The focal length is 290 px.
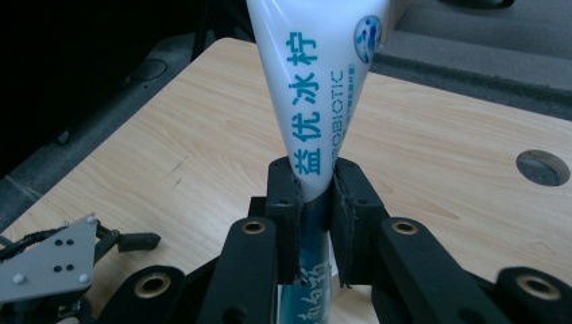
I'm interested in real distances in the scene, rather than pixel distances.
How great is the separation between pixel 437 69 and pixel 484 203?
1234 millimetres

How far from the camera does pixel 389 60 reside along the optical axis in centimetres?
143.8

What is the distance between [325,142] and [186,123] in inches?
16.25

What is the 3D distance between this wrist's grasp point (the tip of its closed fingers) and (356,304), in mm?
216

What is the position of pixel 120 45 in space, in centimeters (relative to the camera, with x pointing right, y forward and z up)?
(-75.9, 134.1, 53.7)

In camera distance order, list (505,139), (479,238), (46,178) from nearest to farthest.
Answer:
(479,238)
(505,139)
(46,178)

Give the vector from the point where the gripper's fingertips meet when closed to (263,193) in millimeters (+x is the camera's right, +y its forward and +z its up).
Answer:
(-36, 249, -33)

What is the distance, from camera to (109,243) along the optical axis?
298 mm

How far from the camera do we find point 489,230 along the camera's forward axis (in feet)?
0.98

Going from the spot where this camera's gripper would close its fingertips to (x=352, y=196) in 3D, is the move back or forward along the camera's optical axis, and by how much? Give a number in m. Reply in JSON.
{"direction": "back", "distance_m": 0.034}

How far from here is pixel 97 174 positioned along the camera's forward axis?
1.388 ft

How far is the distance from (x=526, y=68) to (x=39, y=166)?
2.19 m

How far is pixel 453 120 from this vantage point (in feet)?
1.26

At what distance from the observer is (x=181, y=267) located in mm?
330

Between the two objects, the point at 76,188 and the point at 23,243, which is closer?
the point at 23,243

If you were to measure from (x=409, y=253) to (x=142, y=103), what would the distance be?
64.68 inches

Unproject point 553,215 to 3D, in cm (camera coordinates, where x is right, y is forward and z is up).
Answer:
(27.4, 29.7, -5.5)

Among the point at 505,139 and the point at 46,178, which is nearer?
the point at 505,139

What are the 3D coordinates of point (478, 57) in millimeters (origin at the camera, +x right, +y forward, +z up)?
(875, 1320, 474)

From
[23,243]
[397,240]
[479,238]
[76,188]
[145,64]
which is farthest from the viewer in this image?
[145,64]

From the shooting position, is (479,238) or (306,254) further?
(479,238)

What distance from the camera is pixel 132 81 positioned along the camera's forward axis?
159.8 cm

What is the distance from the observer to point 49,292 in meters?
0.20

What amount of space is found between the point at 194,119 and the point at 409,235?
0.43 meters

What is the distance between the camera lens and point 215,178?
38.7 centimetres

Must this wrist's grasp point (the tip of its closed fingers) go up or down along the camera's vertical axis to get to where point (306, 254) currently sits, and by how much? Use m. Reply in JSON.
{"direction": "down", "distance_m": 0.024}

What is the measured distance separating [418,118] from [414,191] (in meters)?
0.11
